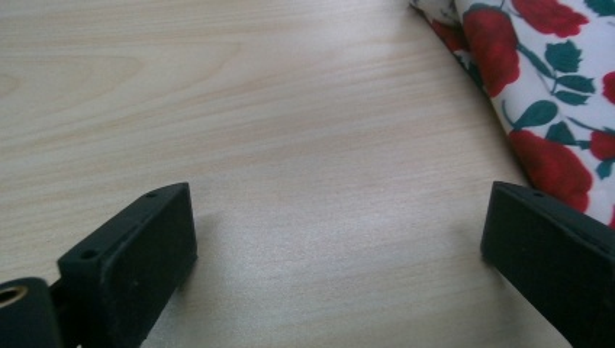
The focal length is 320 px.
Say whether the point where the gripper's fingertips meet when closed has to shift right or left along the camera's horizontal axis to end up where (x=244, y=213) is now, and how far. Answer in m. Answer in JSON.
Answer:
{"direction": "left", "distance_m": 0.030}

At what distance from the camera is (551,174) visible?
0.323 feet

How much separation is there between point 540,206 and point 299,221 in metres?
0.063

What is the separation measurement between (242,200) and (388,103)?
68 mm

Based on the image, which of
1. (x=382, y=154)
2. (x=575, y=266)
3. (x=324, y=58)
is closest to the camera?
(x=575, y=266)

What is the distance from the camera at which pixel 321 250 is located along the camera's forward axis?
9.6 centimetres

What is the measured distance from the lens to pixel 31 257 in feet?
0.310

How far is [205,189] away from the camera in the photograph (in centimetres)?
10.6

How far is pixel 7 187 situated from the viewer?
0.105 meters

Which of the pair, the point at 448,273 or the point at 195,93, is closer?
the point at 448,273

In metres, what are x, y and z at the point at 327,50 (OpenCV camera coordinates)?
(0.008, -0.055, 0.138)

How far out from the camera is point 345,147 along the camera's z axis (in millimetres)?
114

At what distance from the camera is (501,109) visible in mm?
110

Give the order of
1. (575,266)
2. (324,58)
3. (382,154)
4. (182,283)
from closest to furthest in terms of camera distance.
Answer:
(575,266) < (182,283) < (382,154) < (324,58)

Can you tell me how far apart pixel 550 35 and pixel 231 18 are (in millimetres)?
141

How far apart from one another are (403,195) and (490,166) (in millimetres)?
35

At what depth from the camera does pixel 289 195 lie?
4.13 inches

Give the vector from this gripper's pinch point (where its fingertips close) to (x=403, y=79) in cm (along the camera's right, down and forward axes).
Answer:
(3.0, -4.7, 1.7)

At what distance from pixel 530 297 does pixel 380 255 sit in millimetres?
38

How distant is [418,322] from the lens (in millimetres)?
87

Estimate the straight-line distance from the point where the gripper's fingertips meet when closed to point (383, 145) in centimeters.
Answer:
2.5

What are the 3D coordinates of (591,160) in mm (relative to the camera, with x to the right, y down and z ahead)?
(91, -5, 100)

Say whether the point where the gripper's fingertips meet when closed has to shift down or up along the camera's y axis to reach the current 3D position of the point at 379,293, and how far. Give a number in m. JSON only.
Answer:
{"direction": "down", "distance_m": 0.027}

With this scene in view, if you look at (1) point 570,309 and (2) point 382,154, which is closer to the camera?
(1) point 570,309

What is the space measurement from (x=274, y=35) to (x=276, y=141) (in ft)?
0.192

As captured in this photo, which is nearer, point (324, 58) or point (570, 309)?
point (570, 309)

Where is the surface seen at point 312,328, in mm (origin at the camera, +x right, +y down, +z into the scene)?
(1, 42, 86)
